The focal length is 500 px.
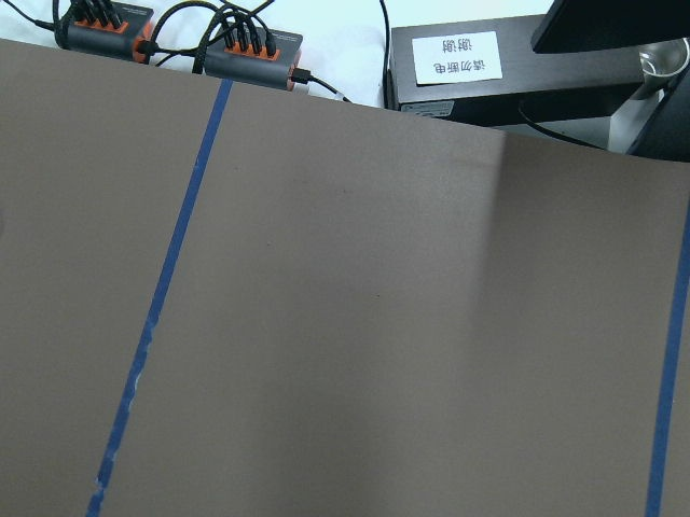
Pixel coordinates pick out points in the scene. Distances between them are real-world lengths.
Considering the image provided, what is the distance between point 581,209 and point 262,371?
28.7 centimetres

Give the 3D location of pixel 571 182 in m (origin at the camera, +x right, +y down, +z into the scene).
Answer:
(0.185, -0.061, 0.409)

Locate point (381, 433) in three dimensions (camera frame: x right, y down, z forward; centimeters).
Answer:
(2.6, 13.4, 37.9)

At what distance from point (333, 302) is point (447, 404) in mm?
118

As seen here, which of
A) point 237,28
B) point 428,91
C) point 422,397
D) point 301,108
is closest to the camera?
point 422,397

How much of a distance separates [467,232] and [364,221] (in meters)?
0.084

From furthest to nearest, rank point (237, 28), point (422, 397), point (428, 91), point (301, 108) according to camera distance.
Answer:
1. point (237, 28)
2. point (428, 91)
3. point (301, 108)
4. point (422, 397)

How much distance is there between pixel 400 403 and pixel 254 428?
11.4 centimetres

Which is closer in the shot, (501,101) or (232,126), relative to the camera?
(232,126)

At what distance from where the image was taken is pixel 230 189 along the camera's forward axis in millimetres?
424

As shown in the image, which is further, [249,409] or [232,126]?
[232,126]

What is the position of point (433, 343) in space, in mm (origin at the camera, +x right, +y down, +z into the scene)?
(68, 67, 390)

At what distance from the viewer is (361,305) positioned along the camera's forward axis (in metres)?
0.399

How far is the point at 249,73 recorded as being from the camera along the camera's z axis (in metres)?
0.527

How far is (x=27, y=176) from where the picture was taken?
17.17 inches

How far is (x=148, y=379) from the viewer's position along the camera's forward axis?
0.396 metres

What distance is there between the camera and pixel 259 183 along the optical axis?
1.389 ft

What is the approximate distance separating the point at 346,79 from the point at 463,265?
26.8cm

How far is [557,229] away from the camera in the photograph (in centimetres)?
40.2

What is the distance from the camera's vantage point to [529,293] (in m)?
0.393

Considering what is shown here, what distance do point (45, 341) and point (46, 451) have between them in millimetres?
86

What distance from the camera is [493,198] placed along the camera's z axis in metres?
0.410

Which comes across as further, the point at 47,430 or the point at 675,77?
the point at 675,77
